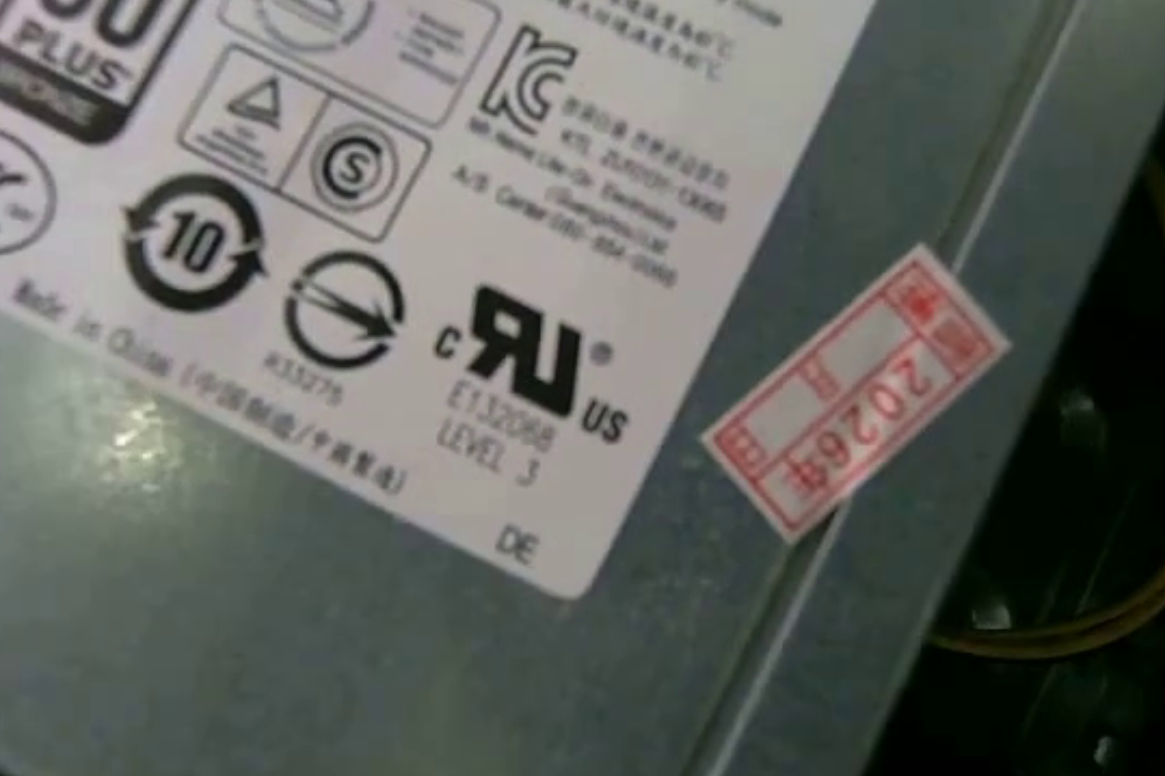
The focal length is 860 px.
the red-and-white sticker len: 15mm
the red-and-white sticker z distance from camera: 43mm
